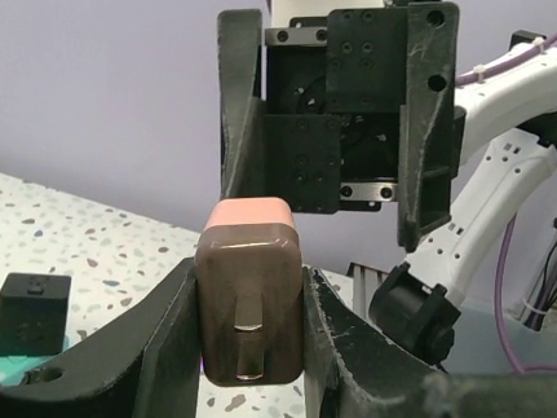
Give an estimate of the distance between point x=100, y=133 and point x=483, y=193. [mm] around 630 mm
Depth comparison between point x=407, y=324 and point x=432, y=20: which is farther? point x=407, y=324
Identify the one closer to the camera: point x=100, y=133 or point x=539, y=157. point x=539, y=157
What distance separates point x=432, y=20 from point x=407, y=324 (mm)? around 367 mm
